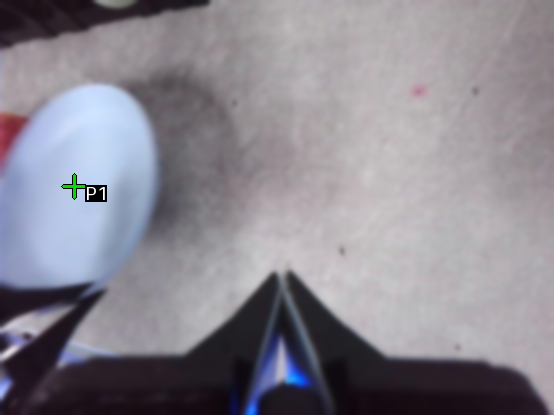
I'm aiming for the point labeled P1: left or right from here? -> Looks like left.
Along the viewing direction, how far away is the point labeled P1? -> About 0.349 m.
